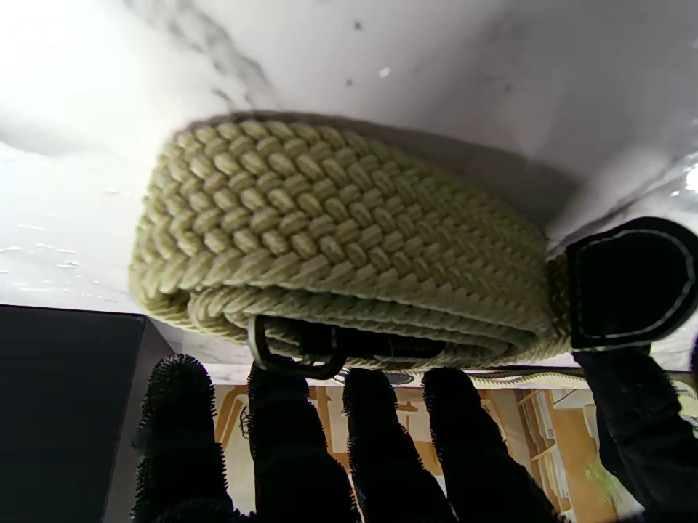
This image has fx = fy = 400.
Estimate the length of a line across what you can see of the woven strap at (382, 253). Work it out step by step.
True size ≈ 8.3 cm
Endpoints: (144, 211), (550, 283)
Size in pixels = √((550 − 144)² + (283 − 211)²) = 412 px
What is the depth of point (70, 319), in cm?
18.1
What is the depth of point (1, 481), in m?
0.154
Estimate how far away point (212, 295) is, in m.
0.069
